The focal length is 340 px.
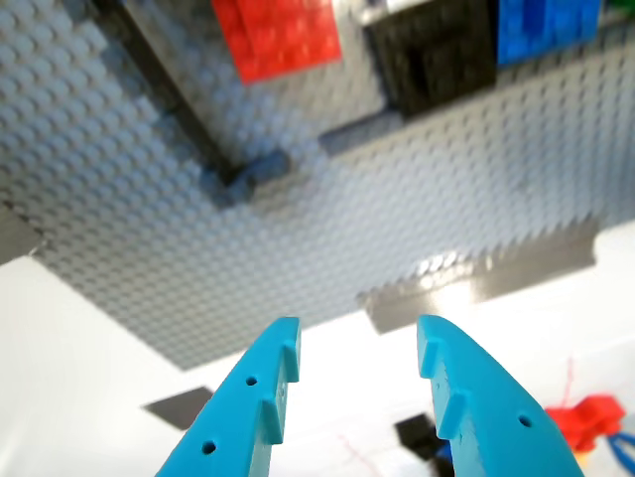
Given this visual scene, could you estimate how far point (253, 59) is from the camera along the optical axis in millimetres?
97

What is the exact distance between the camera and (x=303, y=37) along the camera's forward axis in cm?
9.3

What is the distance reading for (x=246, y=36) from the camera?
0.305 feet
